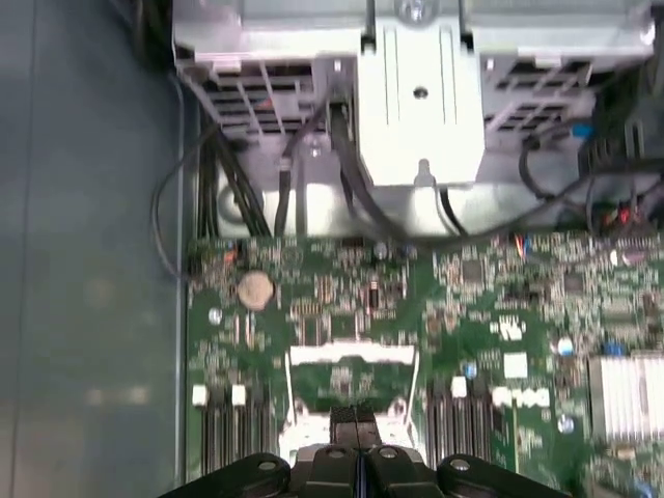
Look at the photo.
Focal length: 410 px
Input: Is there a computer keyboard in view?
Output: No, there is no keyboard in view.
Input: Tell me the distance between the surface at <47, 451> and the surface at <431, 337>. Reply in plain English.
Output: About 17.9 cm apart.
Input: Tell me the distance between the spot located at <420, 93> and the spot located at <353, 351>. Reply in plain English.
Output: Best guess: 13.8 cm.
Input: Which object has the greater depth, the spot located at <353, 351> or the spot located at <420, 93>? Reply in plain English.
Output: The spot located at <353, 351> is farther.
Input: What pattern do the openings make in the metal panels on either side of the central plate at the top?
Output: The openings form a grid of slots separated by metal bars.
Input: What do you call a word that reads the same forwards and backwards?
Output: A word that reads the same in both directions is called a palindrome.
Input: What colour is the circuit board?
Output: Green
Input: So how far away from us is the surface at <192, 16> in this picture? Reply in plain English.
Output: Depth: 16.2 cm.
